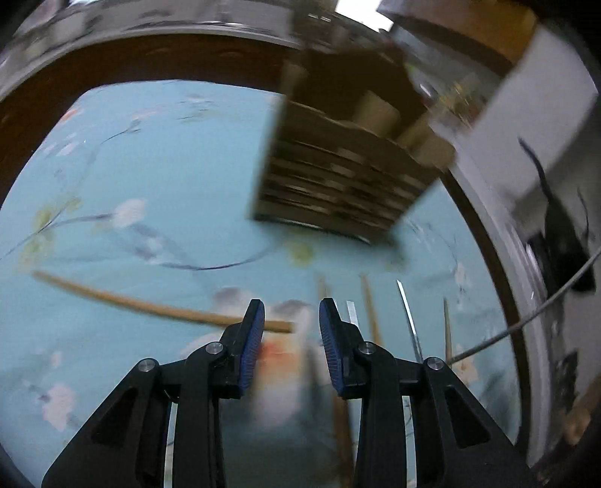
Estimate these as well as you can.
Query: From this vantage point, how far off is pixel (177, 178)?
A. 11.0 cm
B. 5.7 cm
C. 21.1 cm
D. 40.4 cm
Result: C
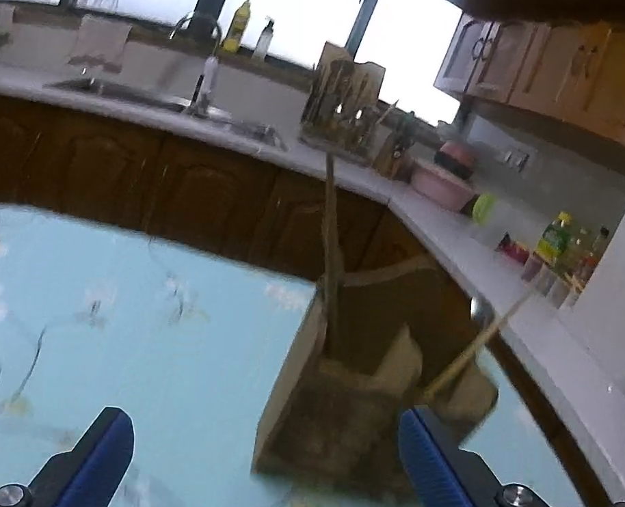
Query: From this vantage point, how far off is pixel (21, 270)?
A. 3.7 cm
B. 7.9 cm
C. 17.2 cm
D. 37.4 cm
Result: D
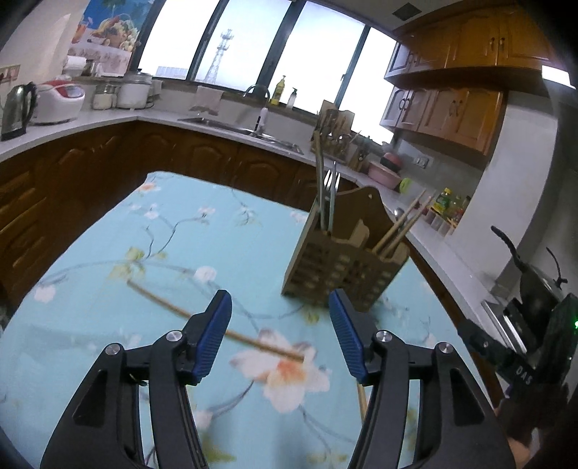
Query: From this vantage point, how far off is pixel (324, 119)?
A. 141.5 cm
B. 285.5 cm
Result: A
